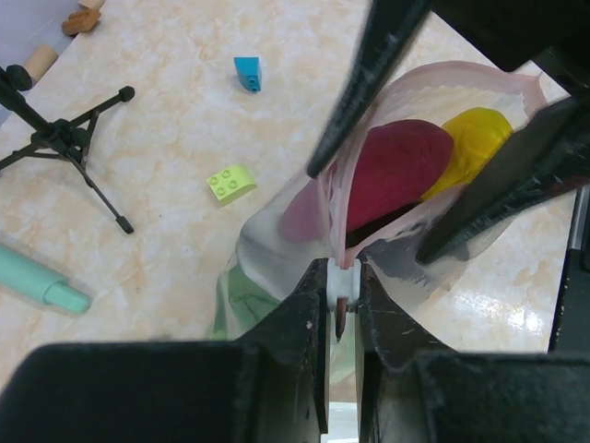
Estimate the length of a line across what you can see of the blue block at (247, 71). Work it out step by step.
True size ≈ 4.0 cm
Edge pixels: (247, 57), (247, 89)
Size in the image = 89 - 57 = 32 px
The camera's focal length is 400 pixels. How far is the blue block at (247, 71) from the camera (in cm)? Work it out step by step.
Depth = focal length * true size / size in the image = 400 * 4.0 / 32 = 50.0 cm
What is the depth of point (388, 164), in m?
0.197
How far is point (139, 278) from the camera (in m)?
0.435
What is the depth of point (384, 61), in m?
0.115
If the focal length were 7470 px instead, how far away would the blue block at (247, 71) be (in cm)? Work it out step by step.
Depth = focal length * true size / size in the image = 7470 * 4.0 / 32 = 933.8 cm
